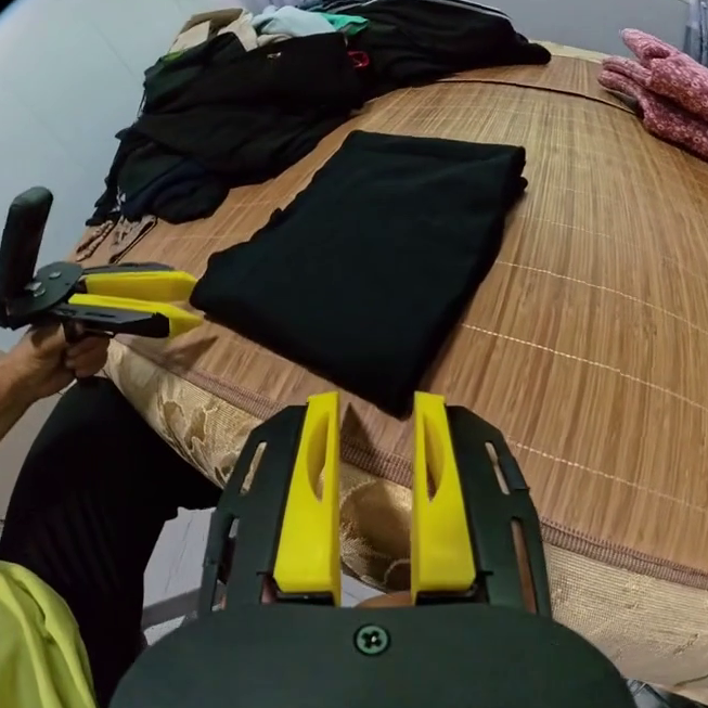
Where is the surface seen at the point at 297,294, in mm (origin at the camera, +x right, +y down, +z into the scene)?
(-48, -51, 256)

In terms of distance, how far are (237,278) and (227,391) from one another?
116 mm

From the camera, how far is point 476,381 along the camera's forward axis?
198 millimetres

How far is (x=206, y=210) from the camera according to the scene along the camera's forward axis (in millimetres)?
483

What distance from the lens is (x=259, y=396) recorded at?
24.8 centimetres

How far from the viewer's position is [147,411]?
32.9 centimetres

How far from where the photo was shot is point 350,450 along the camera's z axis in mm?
202

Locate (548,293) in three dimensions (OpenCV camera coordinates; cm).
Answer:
(15.3, -5.5, 21.4)

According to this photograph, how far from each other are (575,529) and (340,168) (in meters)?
0.400

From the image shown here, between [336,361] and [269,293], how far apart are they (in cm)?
10.4

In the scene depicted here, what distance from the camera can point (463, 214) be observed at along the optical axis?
232 millimetres

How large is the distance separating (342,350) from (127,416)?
0.391 metres

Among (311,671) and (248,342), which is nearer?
(311,671)

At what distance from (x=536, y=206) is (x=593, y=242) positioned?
7.3 cm

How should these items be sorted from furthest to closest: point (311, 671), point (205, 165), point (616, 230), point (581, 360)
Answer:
point (205, 165) → point (616, 230) → point (581, 360) → point (311, 671)

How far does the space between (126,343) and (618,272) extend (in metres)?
0.588

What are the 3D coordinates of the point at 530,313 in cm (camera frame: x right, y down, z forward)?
(13.4, -3.6, 20.9)

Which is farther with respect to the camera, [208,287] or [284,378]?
[208,287]

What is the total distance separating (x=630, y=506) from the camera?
0.118 metres

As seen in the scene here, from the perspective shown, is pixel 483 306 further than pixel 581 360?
Yes

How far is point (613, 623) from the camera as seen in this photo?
87mm

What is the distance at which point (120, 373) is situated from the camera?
37.2cm

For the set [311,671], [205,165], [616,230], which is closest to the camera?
[311,671]
